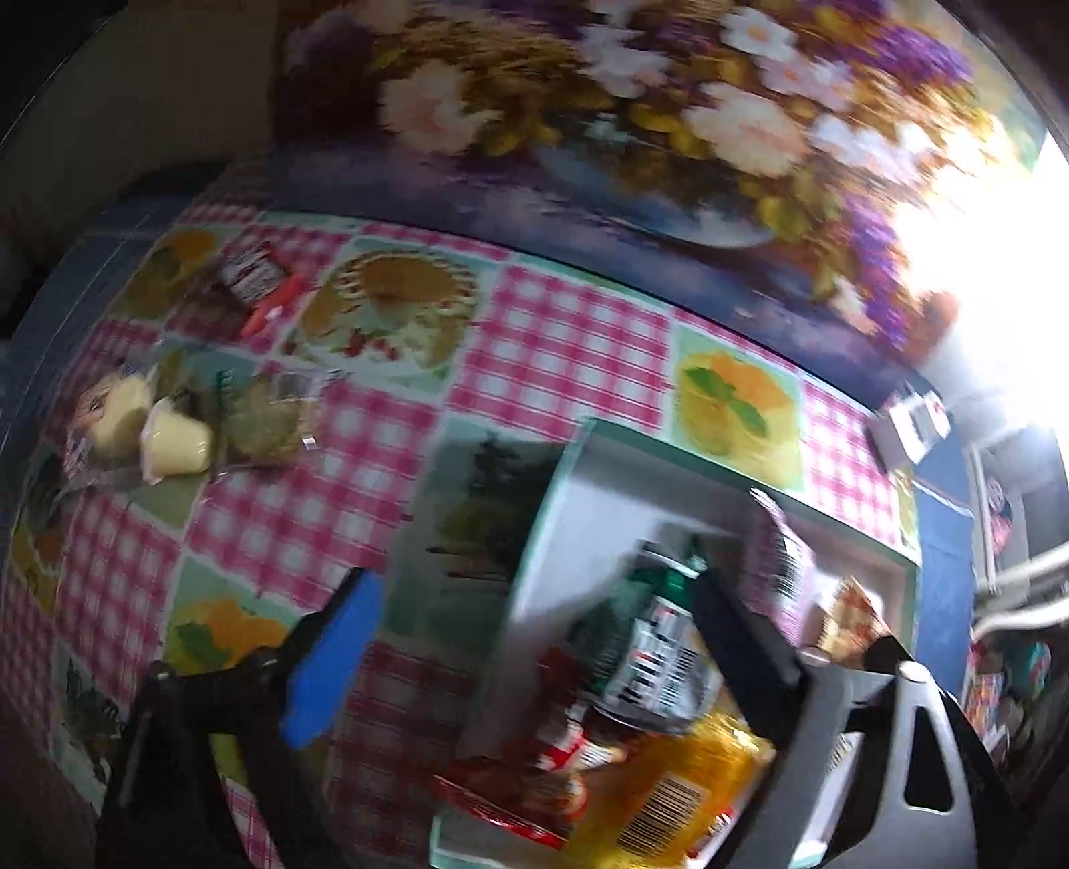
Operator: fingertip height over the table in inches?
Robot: 2.6 inches
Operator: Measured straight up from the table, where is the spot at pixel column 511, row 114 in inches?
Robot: 3.8 inches
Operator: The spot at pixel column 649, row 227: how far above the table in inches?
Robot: 1.9 inches
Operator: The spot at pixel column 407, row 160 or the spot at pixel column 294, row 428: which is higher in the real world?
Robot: the spot at pixel column 407, row 160
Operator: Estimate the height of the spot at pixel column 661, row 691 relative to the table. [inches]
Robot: 2.1 inches
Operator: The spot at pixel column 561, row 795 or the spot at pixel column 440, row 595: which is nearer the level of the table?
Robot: the spot at pixel column 440, row 595
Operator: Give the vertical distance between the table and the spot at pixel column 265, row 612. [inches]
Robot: 0.0 inches
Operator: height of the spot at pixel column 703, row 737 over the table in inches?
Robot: 1.5 inches
